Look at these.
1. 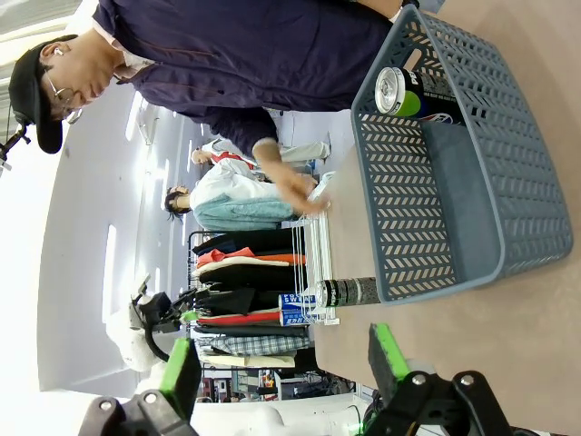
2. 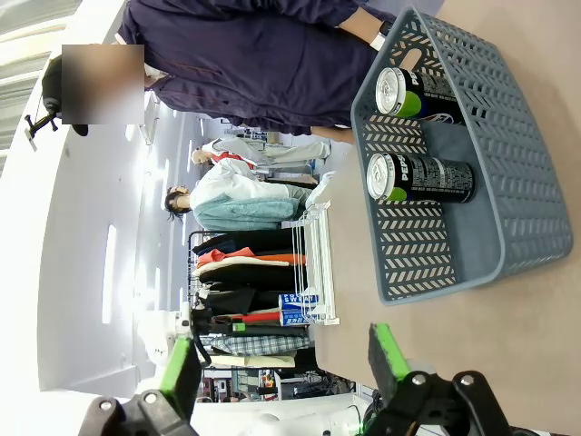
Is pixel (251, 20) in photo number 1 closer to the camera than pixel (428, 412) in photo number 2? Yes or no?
no
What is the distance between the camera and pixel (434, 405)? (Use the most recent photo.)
3.4 in
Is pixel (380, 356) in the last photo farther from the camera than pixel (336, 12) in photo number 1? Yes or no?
no
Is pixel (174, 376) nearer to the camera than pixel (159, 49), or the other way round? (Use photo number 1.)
pixel (174, 376)
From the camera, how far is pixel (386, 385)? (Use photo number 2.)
4.2 in
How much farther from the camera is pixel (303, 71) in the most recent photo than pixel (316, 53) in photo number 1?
7.2 in
